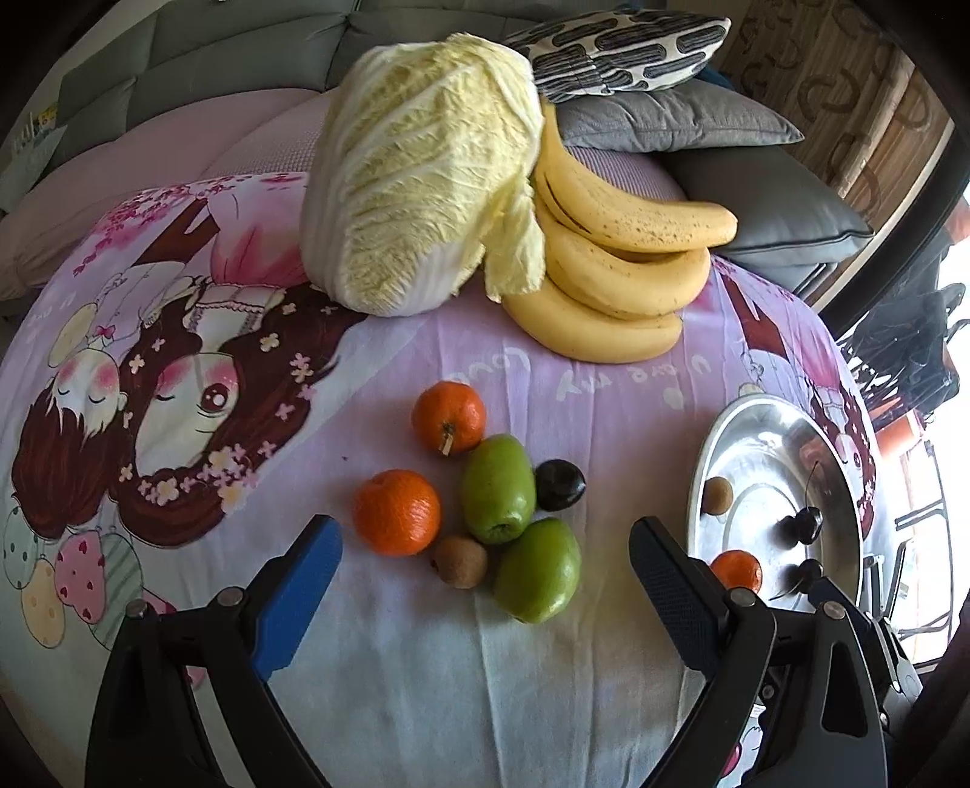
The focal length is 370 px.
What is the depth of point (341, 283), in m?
0.184
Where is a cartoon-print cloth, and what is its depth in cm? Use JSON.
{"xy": [193, 403], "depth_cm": 17.6}
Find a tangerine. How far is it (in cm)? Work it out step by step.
Position in the image: (449, 411)
Opposite edges: (416, 434), (482, 401)
Span in the image = √((482 - 416)² + (434 - 401)²) = 74 px
Physical span ≈ 3.6 cm
Distance from the camera = focal length · physical span / span in the image = 370 · 3.6 / 74 = 18.0 cm
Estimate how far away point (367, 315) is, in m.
0.229
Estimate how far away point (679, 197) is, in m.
0.422
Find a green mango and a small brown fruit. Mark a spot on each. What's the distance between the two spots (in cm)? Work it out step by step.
Green mango: pixel (496, 482), depth ≈ 16.0 cm
Small brown fruit: pixel (459, 559), depth ≈ 15.5 cm
Offset across the image ≈ 3.8 cm
Depth offset = 16.0 - 15.5 = 0.5 cm
Distance = √(offset across the image² + depth offset²) = √(3.8² + 0.5²) = 3.8 cm
